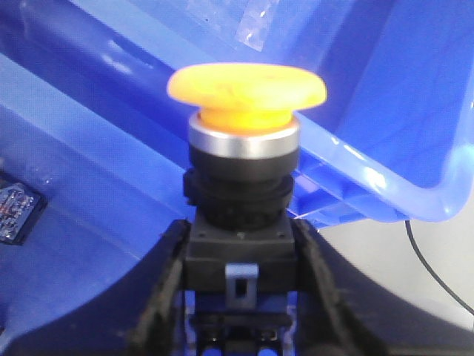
[INFO] the yellow button at (242,98) overall length (cm): 4.0
[INFO] the yellow button at (242,98) observed depth (cm): 8.7
